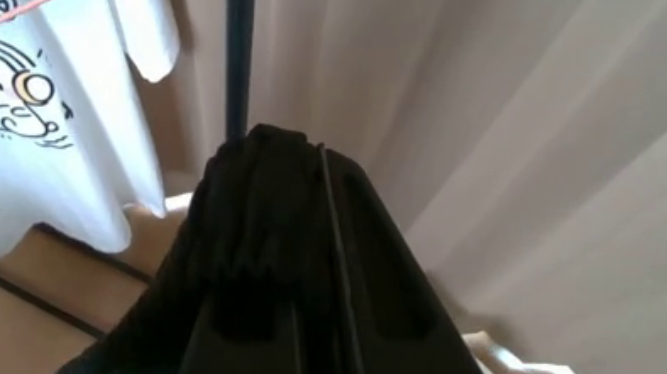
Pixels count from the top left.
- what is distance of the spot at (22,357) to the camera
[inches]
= 44.7
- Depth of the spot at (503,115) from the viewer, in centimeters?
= 70.2
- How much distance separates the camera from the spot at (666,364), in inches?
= 41.0
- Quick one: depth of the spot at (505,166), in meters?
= 0.778
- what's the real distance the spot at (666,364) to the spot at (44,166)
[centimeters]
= 109.9
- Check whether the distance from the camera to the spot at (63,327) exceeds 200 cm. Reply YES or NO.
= NO
